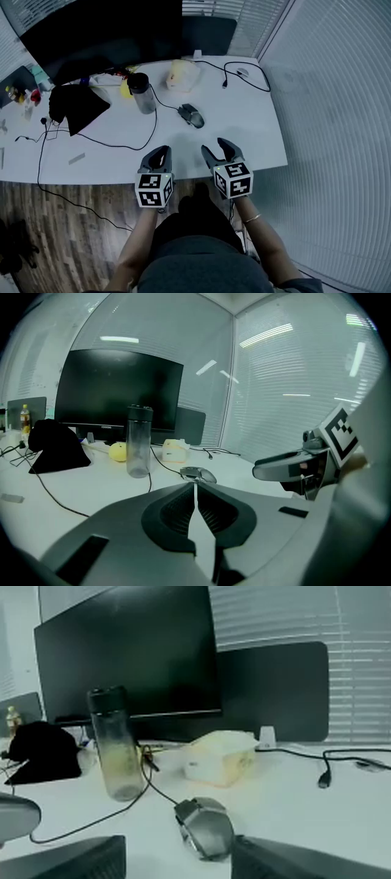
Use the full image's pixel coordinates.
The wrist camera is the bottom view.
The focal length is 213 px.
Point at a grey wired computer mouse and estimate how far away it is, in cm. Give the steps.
Pixel: (207, 828)
Opposite edges: (183, 836), (230, 820)
Apparent size = sqrt((230 - 183)^2 + (836 - 820)^2) = 50 px
Actual size ≈ 5.7 cm
Distance = focal length * actual size / apparent size = 213 * 5.7 / 50 = 24.3 cm
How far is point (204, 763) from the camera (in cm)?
38.3
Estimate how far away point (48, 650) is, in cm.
62.7
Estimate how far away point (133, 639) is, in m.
0.490
